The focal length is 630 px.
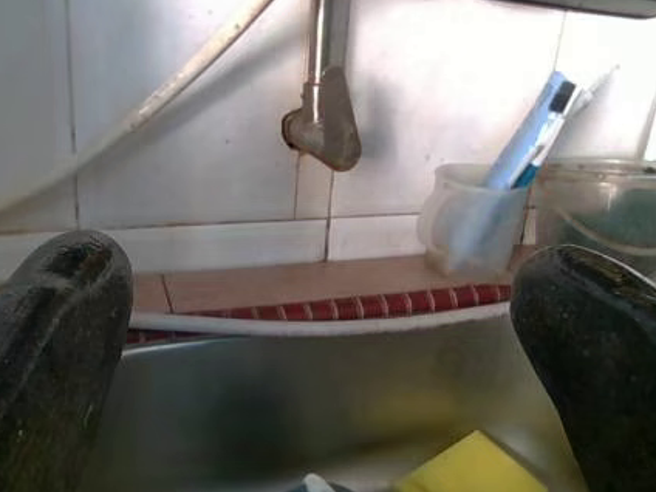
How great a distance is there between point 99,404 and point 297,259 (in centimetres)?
41.3

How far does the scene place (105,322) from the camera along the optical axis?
87 millimetres

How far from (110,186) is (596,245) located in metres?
0.350

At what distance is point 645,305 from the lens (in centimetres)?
8.2

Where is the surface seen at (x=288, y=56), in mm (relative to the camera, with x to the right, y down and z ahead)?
(-28, -133, 432)

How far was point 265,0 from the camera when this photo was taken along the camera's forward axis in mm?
351

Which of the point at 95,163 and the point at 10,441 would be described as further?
the point at 95,163

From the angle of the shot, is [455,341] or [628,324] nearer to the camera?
[628,324]

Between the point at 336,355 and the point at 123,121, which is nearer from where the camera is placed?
the point at 123,121

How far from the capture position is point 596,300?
86 mm

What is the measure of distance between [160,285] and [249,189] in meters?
0.097

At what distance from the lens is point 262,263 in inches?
19.30

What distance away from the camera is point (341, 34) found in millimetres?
441

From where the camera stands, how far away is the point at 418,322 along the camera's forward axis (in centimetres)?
44.9

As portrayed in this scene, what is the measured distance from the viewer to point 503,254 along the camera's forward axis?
49.5 centimetres

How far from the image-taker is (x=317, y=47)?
1.349 ft

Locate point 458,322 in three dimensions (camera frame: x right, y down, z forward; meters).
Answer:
(0.094, 0.055, 0.462)

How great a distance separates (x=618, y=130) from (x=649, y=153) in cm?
4.5

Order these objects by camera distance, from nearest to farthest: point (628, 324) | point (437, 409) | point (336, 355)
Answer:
point (628, 324) < point (336, 355) < point (437, 409)

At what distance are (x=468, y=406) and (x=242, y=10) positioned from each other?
0.343 m

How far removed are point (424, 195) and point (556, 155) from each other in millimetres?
132

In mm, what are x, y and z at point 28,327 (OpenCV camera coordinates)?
(-33, 9, 67)

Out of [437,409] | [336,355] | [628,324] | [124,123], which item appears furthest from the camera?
[437,409]
